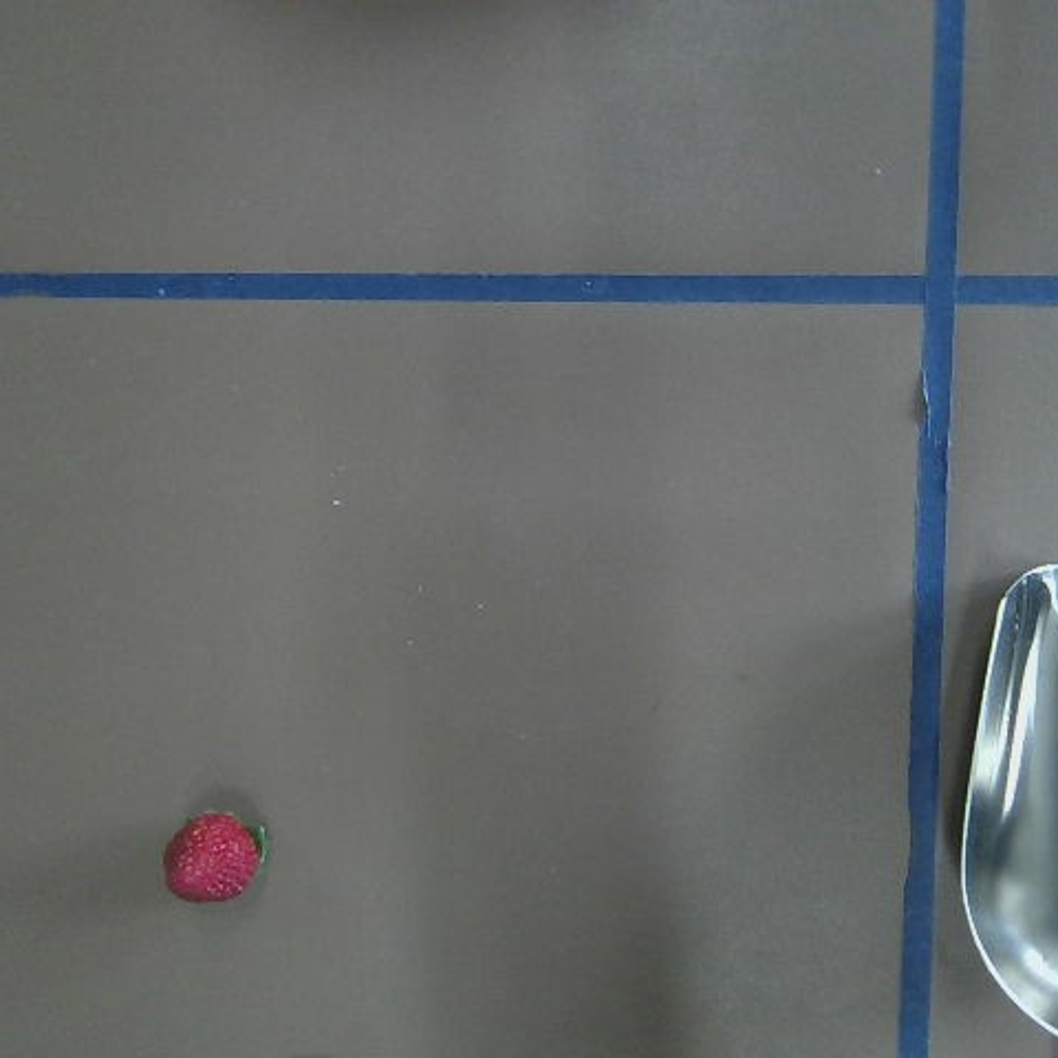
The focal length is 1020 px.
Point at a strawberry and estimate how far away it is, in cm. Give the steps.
Pixel: (214, 858)
Endpoints: (164, 857), (265, 857)
Span in the image = 265 − 164 = 101 px
Physical span ≈ 3.5 cm
Depth = focal length × physical span / span in the image = 1020 × 3.5 / 101 = 35.3 cm
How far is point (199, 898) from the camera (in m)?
0.354
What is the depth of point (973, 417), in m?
0.351
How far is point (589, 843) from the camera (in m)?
0.363
